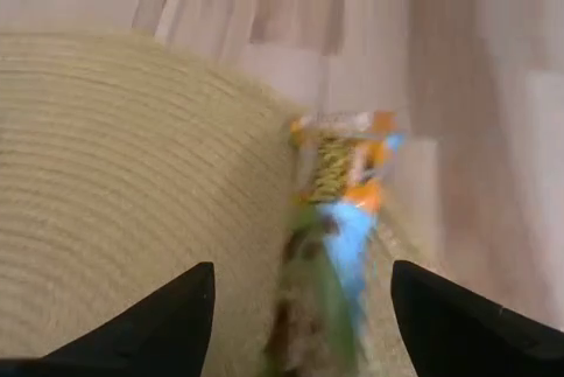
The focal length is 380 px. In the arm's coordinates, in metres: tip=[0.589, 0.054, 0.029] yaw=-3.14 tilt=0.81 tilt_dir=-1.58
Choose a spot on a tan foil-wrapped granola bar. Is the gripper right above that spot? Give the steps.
Tan foil-wrapped granola bar: pixel (337, 210)
Spot straight below the gripper: (305, 275)
Error right in the picture ≈ 0.010 m
Error up in the picture ≈ 0.020 m
Picture right, in the arm's axes = (cos(yaw), sin(yaw)) = (cos(-3.14), sin(-3.14)) = (-1.000, -0.002)
Picture up, in the arm's axes = (-sin(yaw), cos(yaw)) = (0.002, -1.000)
Move = error right × picture right + error up × picture up = 0.010 × (-1.000, -0.002) + 0.020 × (0.002, -1.000) = (-0.010, -0.020) m
New position = tip + move = (0.589, 0.054) + (-0.010, -0.020) = (0.579, 0.034) m
Distance to move = √((-0.010)² + (-0.020)²) = 0.022 m
Lined up (within 0.02 m)? 0.022 ≥ 0.02, so no
